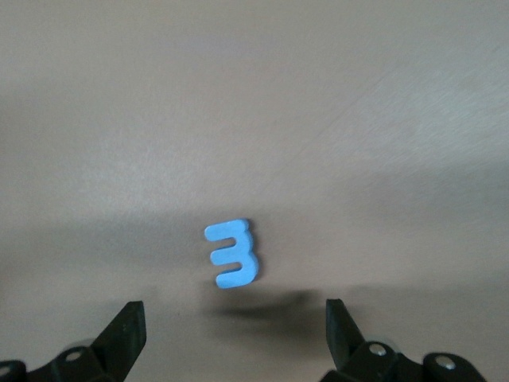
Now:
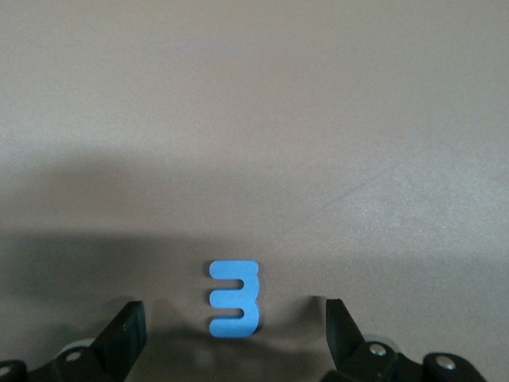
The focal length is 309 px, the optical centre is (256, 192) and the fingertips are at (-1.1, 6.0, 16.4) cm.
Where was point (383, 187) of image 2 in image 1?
[349, 123]
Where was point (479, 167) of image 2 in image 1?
[445, 78]
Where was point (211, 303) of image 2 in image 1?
[212, 262]
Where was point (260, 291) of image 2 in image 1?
[252, 244]
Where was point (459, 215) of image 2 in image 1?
[429, 133]
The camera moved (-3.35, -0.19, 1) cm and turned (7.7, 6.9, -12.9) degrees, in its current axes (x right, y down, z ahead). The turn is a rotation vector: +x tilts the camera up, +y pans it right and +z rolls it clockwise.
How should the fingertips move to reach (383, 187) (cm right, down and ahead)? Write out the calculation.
Match in image 1: (349, 123)
Lens distortion: small
Corrected for the turn = (349, 123) rotated by (-7.7, -6.9, 12.9) degrees = (317, 184)
Parallax in x = 317 - 383 = -66 px
Pixels from centre = 317 - 256 = 61 px
Depth = (focal length × move right - pixels from centre × move ahead) / parallax = (309 × (-3.35) - 61 × 1) / (-66) = (-1035.15 - 61) / (-66) = -1096.15 / (-66) = 16.6 cm
Right of the camera = (x - centre x) × depth / focal length = (383 - 256) × 16.6 / 309 = 6.8 cm
Down from the camera = (y - centre y) × depth / focal length = (187 - 192) × 16.6 / 309 = -0.3 cm
Offset = (right, down, depth) - fingertips = (6.8, -0.3, 16.6) - (-1.1, 6.0, 16.4) = (7.9, -6.3, 0.2) cm
Between the fingers? no
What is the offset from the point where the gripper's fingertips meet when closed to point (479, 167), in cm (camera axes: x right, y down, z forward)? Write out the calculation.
Match in image 1: (445, 78)
Lens distortion: small
Corrected for the turn = (445, 78) rotated by (-7.7, -6.9, 12.9) degrees = (407, 165)
Parallax in x = 407 - 479 = -72 px
Pixels from centre = 407 - 256 = 151 px
Depth = (focal length × move right - pixels from centre × move ahead) / parallax = (309 × (-3.35) - 151 × 1) / (-72) = (-1035.15 - 151) / (-72) = -1186.15 / (-72) = 16.5 cm
Right of the camera ≈ 12.1 cm
Down from the camera ≈ -1.3 cm
Offset = (right, down, depth) - fingertips = (12.1, -1.3, 16.5) - (-1.1, 6.0, 16.4) = (13.2, -7.3, 0.1) cm
Between the fingers? no
